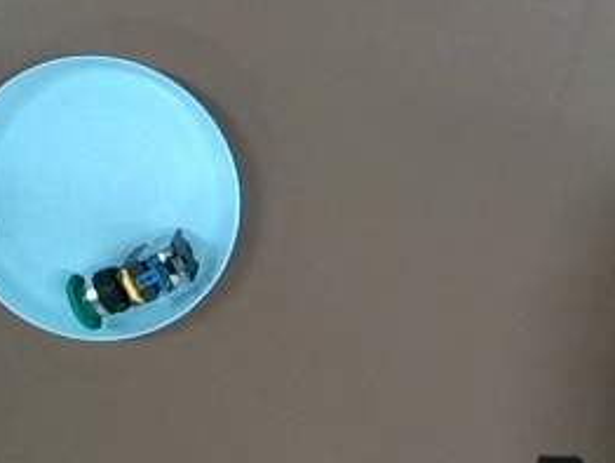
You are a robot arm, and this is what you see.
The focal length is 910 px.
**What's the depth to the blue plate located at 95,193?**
about 60.1 cm

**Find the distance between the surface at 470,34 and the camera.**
about 56.9 cm

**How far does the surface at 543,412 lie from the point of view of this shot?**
about 62.6 cm

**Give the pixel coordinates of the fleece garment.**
No fleece garment in view, so I can't say.

